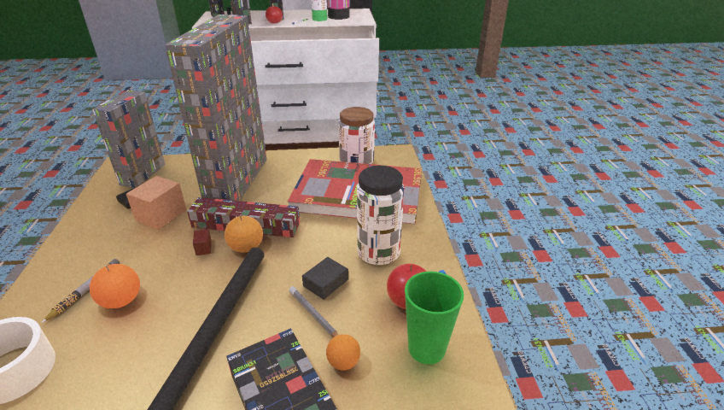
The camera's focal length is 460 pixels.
Quick one: depth of the ball at pixel (343,352)?
550mm.
Distance of the box at pixel (130,137) from the lens?
880mm.
The box at pixel (130,137) to the ball at pixel (343,352), how far?
619mm.
Is it point (384,132) or point (242,50) that's farther from the camera?
Point (384,132).
What depth would a depth sensor at the camera report for point (305,282)?
681mm.
Compute the depth of point (193,380) in camera coordinates.
561mm.
